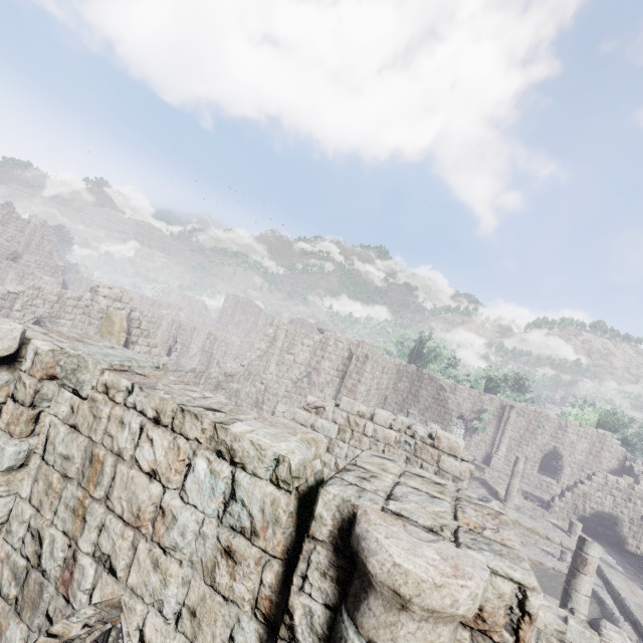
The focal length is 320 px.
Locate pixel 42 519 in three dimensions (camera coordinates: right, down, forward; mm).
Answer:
(-2969, 2113, 3424)

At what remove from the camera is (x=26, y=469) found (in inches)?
143

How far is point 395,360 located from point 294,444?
83.0 ft

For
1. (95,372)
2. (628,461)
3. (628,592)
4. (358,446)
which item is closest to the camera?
(95,372)

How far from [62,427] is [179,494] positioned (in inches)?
70.6

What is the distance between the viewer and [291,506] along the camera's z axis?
246 cm

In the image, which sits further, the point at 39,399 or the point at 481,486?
the point at 481,486

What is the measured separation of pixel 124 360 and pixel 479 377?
39903mm

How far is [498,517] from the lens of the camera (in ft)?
8.03

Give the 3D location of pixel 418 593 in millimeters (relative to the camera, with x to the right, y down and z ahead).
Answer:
(466, 1305, 1544)

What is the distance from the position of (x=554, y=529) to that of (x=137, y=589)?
2493 cm

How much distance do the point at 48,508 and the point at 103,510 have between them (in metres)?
0.83

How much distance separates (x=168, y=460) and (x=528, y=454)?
37.1 m

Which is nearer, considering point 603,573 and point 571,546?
point 603,573

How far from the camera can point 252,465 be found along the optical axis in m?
2.63

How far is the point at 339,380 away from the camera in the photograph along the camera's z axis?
65.2 ft

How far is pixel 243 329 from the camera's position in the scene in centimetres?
5597

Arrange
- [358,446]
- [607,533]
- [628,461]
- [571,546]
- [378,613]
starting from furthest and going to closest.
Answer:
[628,461], [607,533], [571,546], [358,446], [378,613]

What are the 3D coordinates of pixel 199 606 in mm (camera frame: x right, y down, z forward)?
(-989, 2308, 2605)

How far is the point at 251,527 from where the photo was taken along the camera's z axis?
2.55m

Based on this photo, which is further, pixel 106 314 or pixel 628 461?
pixel 628 461

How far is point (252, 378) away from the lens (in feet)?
85.5

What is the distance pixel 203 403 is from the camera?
3.31m
